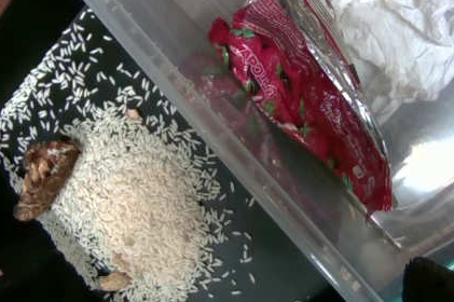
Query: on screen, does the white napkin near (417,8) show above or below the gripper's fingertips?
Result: above
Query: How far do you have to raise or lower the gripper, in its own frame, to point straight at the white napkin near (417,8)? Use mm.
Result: up by 59 mm
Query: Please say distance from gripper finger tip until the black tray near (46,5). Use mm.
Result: 221 mm
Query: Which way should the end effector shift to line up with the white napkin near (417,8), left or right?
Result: right
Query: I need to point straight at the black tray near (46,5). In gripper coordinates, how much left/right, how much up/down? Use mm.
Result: left by 125 mm, up by 56 mm
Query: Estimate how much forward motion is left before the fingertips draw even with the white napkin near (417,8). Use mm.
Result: 105 mm
